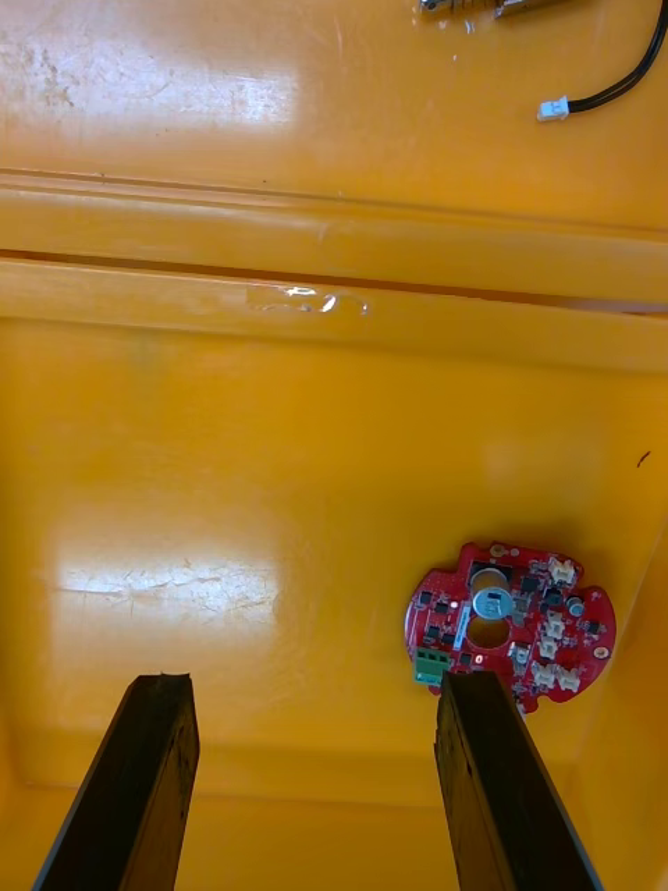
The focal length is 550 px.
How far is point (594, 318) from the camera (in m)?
0.139
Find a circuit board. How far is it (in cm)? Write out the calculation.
Position in the image: (536, 623)
Opposite edges: (410, 605), (613, 647)
Size in the image = √((613 − 410)² + (647 − 605)²) = 207 px
Real size ≈ 9.1 cm
Distance from the camera = focal length × real size / size in the image = 550 × 9.1 / 207 = 24.2 cm
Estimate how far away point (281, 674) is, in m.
0.265
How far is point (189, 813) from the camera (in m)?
0.291
